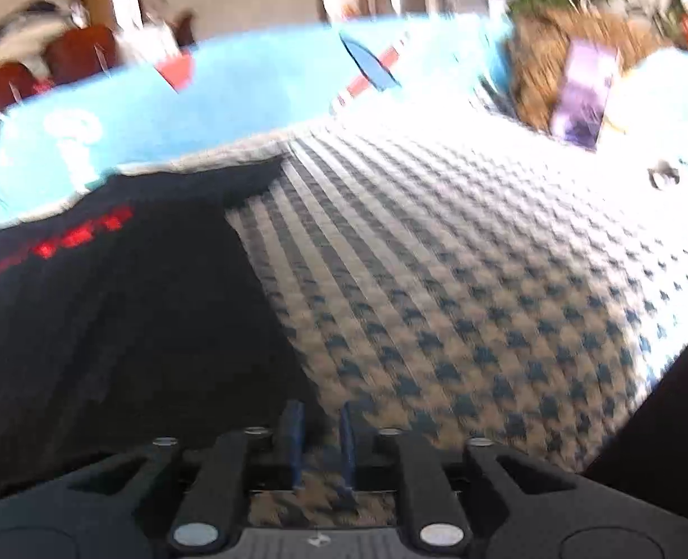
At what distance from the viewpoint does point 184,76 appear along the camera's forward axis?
0.56m

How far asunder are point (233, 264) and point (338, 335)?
119mm

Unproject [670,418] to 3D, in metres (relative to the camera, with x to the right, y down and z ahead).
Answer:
(0.194, 0.076, 0.179)

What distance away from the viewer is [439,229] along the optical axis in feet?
1.13

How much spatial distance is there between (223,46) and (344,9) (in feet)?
14.72

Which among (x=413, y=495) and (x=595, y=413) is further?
(x=595, y=413)

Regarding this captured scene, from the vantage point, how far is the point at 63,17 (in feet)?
4.28

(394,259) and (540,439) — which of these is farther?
(394,259)

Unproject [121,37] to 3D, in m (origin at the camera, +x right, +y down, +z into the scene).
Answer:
(-1.007, -1.161, 1.516)

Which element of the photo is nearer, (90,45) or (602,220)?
(602,220)

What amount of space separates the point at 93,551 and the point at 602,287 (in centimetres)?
32.3

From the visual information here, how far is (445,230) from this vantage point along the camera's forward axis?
342 mm

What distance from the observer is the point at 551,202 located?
0.37m

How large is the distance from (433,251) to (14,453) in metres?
0.33

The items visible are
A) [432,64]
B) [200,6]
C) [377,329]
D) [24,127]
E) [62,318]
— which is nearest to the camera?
[377,329]

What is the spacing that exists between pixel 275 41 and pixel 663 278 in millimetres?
616

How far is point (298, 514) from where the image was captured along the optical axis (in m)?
0.17

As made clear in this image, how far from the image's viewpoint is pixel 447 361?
23.2 cm

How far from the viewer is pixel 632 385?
0.679 ft

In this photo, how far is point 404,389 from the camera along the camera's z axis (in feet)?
0.72

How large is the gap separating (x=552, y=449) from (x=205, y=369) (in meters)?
0.20

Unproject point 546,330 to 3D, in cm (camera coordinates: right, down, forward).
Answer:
(12.9, 3.0, 24.3)

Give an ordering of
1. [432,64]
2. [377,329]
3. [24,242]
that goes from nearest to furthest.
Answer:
[377,329] → [24,242] → [432,64]
